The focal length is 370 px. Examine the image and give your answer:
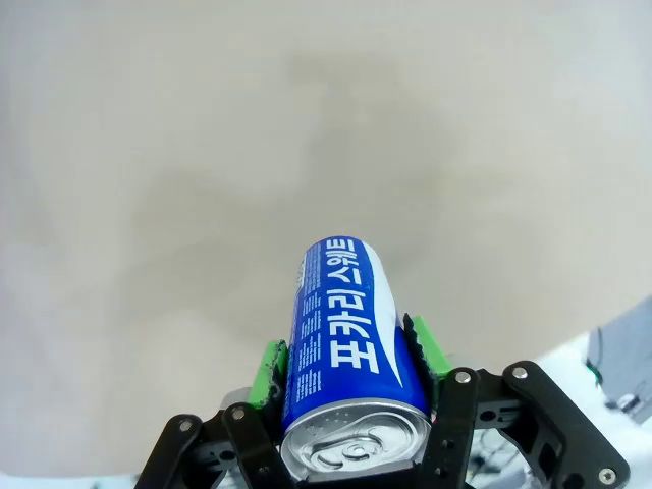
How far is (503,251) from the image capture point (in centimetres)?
33.4

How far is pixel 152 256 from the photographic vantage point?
299 millimetres

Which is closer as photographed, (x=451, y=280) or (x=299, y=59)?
(x=299, y=59)

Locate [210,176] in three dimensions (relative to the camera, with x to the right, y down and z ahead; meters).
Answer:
(-0.092, -0.059, 0.280)

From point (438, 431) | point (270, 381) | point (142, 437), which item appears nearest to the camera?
point (438, 431)

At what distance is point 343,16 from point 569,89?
22.5 cm

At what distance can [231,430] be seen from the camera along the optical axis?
0.09 meters

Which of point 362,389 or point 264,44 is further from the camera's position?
point 264,44

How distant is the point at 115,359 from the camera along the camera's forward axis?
33.5 cm

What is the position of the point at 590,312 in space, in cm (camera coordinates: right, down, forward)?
(33.5, 7.8, 38.1)

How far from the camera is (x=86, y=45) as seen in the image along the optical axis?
0.22 metres

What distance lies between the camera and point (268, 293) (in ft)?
1.06

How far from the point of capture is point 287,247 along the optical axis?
0.31 meters

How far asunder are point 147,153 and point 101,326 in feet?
0.60

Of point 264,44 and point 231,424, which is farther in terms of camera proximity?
point 264,44

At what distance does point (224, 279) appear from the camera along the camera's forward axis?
0.31 m

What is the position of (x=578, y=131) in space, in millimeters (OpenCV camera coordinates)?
(250, -118, 294)

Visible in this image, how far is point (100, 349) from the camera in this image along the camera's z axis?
329mm

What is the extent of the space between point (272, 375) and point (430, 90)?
251mm

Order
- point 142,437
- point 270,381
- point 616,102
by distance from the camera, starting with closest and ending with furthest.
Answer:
point 270,381
point 616,102
point 142,437

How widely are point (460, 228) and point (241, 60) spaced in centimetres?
23.4

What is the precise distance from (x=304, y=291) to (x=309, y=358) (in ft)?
0.15

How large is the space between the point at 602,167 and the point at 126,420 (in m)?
0.61
